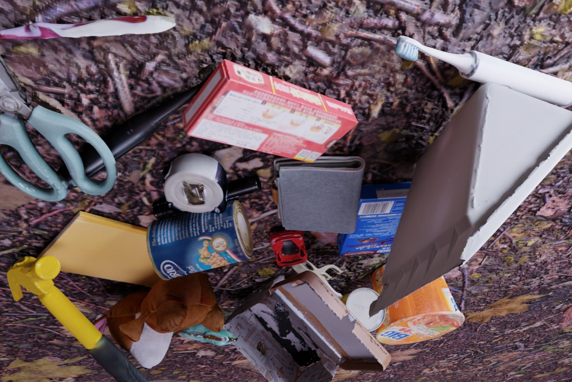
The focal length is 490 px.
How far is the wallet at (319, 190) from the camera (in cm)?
58.3
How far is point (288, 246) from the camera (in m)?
0.690
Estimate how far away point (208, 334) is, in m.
0.759
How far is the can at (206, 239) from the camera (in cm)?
59.3
